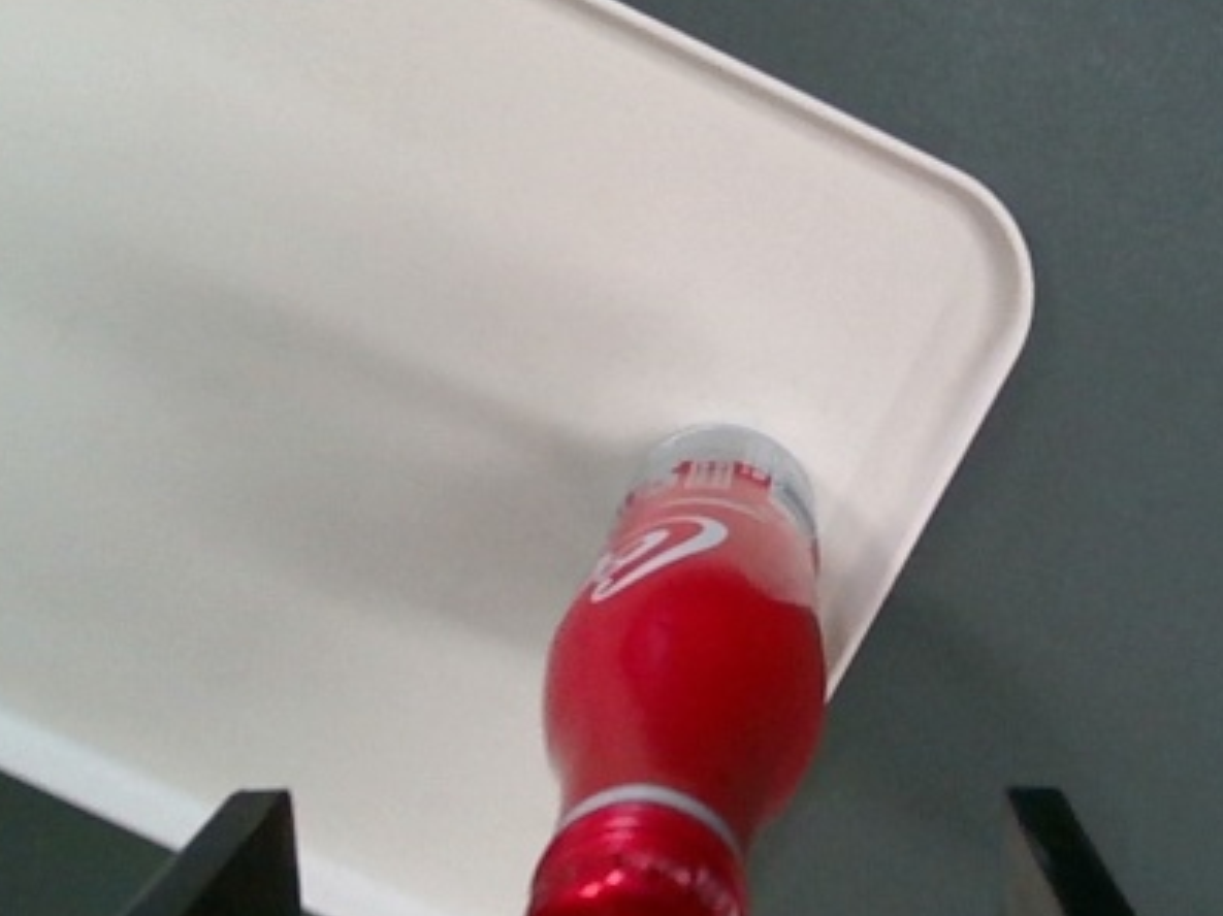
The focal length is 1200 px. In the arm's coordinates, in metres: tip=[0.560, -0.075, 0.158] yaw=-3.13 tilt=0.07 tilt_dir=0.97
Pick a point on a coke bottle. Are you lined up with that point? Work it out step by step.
Coke bottle: at (685, 679)
Spot straight below the gripper: (643, 776)
Gap right in the image ≈ 0.004 m
Gap up in the image ≈ 0.002 m
Image right, in the arm's axes = (cos(yaw), sin(yaw)) = (cos(-3.13), sin(-3.13)) = (-1.000, -0.012)
Image up, in the arm's axes = (-sin(yaw), cos(yaw)) = (0.012, -1.000)
Move = gap right · image right + gap up · image up = 0.004 · (-1.000, -0.012) + 0.002 · (0.012, -1.000) = (-0.004, -0.002) m
Target = tip + move = (0.560, -0.075) + (-0.004, -0.002) = (0.556, -0.077) m
Distance to move = √((-0.004)² + (-0.002)²) = 0.004 m
Lined up (within 0.02 m)? 0.004 < 0.02, so yes
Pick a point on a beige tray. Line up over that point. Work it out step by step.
Beige tray: at (143, 341)
Spot straight below the gripper: (643, 776)
Gap right in the image ≈ -0.148 m
Gap up in the image ≈ 0.040 m
Image right, in the arm's axes = (cos(yaw), sin(yaw)) = (cos(-3.13), sin(-3.13)) = (-1.000, -0.012)
Image up, in the arm's axes = (-sin(yaw), cos(yaw)) = (0.012, -1.000)
Move = gap right · image right + gap up · image up = -0.148 · (-1.000, -0.012) + 0.040 · (0.012, -1.000) = (0.148, -0.038) m
Target = tip + move = (0.560, -0.075) + (0.148, -0.038) = (0.708, -0.113) m
Distance to move = √(0.148² + (-0.038)²) = 0.153 m
Lined up already (within 0.02 m)? 0.153 ≥ 0.02, so no
